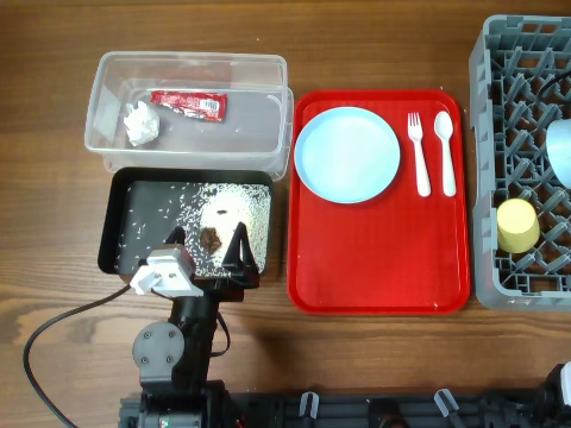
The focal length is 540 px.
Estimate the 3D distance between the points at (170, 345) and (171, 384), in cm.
4.1
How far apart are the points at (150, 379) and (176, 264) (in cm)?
21.6
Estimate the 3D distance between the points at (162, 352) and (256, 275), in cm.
17.0
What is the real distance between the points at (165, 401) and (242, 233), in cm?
22.4
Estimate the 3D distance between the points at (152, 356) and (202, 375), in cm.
9.4
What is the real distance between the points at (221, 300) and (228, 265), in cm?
7.4
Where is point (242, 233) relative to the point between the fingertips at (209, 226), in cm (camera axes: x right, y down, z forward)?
5.0, 0.9, -2.5
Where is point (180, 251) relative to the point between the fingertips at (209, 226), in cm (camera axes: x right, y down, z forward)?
-4.5, 3.5, 1.1
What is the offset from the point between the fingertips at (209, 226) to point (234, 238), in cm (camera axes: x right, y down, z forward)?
4.4, 1.5, -4.0
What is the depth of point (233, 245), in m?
0.702
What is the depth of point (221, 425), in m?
0.703
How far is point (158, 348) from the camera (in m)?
0.587
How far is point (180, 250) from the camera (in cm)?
76.2
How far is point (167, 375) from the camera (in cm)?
57.6
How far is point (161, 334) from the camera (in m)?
0.593
